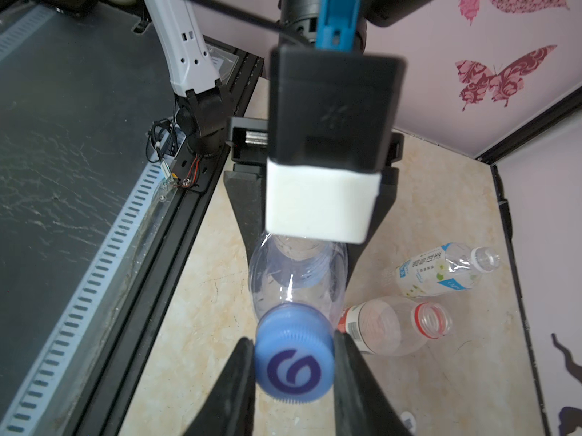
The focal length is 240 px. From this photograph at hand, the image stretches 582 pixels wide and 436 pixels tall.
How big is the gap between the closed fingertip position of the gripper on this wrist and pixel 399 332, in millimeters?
226

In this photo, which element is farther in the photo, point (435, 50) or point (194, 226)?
point (435, 50)

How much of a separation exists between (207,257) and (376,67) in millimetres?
423

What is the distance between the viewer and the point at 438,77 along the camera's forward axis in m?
0.596

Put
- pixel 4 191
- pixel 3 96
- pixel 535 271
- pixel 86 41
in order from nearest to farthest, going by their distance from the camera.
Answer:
pixel 4 191 < pixel 3 96 < pixel 86 41 < pixel 535 271

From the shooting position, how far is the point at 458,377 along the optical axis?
0.456m

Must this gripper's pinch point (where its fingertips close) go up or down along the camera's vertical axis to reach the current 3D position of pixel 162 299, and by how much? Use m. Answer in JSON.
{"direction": "down", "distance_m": 0.072}

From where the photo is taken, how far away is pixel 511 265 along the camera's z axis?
60.4 centimetres

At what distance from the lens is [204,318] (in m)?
0.394

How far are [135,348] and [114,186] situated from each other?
0.839 feet

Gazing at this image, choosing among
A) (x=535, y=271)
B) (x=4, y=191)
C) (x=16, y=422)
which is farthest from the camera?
(x=535, y=271)

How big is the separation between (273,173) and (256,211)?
0.264ft

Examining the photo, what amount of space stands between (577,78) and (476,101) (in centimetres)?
18.1

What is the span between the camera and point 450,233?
580 mm

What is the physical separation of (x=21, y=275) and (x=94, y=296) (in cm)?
10.3

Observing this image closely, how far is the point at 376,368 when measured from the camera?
0.428 metres

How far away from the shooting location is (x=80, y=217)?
40.3 cm

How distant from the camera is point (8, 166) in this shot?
0.405 m

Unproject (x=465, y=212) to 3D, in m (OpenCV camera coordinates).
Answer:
(0.440, -0.013, 0.616)

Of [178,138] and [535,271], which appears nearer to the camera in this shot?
[178,138]

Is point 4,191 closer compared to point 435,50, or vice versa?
point 4,191

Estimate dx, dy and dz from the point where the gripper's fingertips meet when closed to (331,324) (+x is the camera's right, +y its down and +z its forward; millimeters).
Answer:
(16, -5, 8)

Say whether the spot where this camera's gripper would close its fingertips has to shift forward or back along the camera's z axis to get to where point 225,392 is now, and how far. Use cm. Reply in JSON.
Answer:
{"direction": "back", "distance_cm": 2.8}

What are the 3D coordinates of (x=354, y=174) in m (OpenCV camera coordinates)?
(0.016, -0.010, 0.061)

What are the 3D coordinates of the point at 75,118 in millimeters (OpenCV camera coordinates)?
(-412, -178, 462)

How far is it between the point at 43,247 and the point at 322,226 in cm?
49.5

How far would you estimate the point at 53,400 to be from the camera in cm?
31.9
